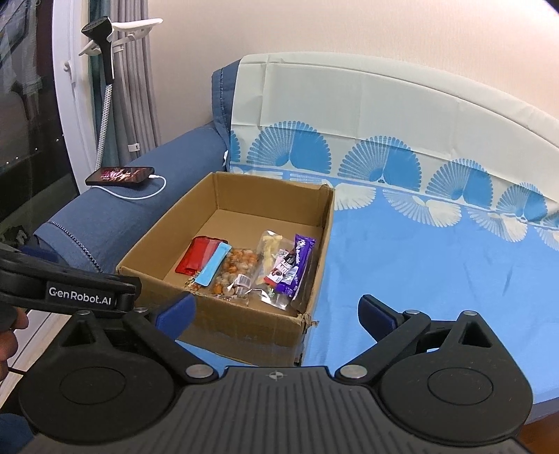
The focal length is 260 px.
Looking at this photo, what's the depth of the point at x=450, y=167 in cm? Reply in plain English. 69.9 centimetres, roughly.
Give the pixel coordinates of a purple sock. I can't tell, because I don't see any purple sock.
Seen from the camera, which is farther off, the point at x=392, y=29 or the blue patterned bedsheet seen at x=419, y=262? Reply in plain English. The point at x=392, y=29 is further away.
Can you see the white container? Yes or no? No.
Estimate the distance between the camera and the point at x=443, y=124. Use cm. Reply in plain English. Its depth is about 64.9 centimetres.
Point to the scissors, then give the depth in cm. The camera can't see the scissors from here.
